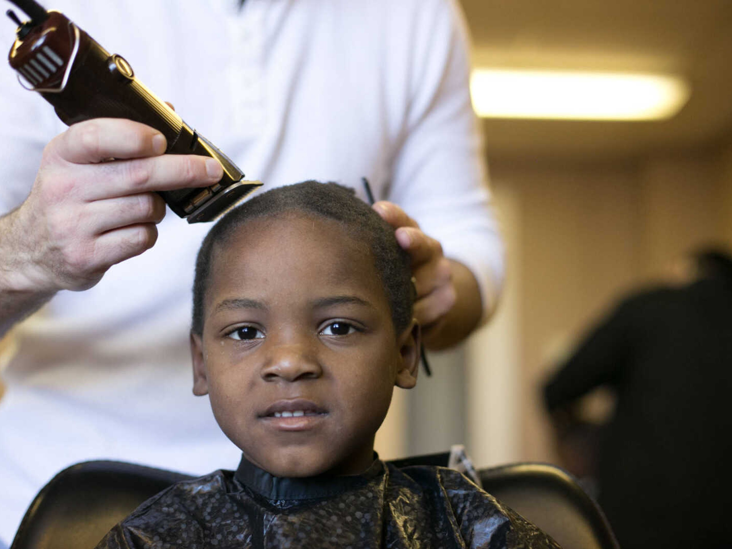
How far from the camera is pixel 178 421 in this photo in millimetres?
1169

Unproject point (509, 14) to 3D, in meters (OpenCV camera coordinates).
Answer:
(0.67, -1.22, 3.70)

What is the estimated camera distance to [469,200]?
57.2 inches

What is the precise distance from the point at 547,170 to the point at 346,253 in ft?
16.9

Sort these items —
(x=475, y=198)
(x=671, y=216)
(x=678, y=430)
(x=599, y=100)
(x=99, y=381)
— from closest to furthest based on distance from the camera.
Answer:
(x=99, y=381)
(x=475, y=198)
(x=678, y=430)
(x=599, y=100)
(x=671, y=216)

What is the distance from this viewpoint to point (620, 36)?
390 centimetres

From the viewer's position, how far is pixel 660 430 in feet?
9.63

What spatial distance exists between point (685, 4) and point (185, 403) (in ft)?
10.7

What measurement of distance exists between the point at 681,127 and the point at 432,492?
463 cm

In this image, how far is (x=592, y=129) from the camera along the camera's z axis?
5042 mm

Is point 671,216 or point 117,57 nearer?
point 117,57

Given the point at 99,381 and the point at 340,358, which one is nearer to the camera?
the point at 340,358

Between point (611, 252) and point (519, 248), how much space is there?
69cm

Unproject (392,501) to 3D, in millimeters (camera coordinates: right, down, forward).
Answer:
(32, 282, 979)

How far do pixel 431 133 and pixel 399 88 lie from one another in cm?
11

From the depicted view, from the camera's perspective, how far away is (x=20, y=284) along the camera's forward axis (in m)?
0.92

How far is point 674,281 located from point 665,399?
1.38 m

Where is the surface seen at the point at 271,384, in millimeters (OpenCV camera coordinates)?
(-107, 126, 893)

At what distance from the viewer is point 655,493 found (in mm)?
2947

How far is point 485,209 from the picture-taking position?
1.49m

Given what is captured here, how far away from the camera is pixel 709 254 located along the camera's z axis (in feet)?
10.3

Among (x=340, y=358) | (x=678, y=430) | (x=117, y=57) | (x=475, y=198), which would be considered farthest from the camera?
(x=678, y=430)
